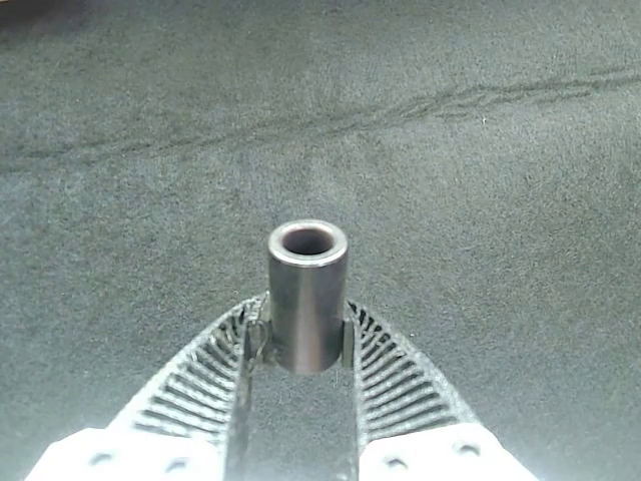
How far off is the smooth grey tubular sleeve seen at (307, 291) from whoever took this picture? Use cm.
10.2 cm

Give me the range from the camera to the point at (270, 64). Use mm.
250 mm

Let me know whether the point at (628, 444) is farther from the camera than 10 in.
no

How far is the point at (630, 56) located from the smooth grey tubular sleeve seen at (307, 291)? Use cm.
29.7 cm

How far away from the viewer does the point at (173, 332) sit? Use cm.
19.0 cm

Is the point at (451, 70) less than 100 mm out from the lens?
no

